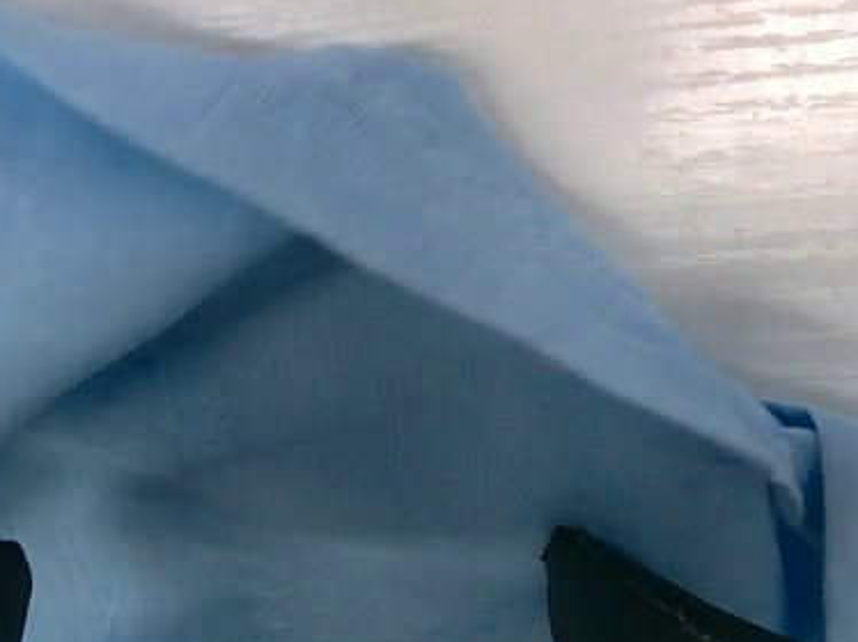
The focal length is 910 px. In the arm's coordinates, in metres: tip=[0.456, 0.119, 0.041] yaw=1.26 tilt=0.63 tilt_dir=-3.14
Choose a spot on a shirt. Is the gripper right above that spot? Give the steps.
Shirt: at (267, 457)
Going straight down, the gripper lands at: (296, 539)
Error right in the image ≈ -0.005 m
Error up in the image ≈ 0.014 m
Image right, in the arm's axes = (cos(yaw), sin(yaw)) = (cos(1.26), sin(1.26)) = (0.306, 0.952)
Image up, in the arm's axes = (-sin(yaw), cos(yaw)) = (-0.952, 0.306)
Move = error right × image right + error up × image up = -0.005 × (0.306, 0.952) + 0.014 × (-0.952, 0.306) = (-0.015, 0.000) m
Target = tip + move = (0.456, 0.119) + (-0.015, 0.000) = (0.441, 0.119) m
Length of the move = √((-0.015)² + 0.000²) = 0.015 m
Lined up (within 0.02 m)? 0.015 < 0.02, so yes
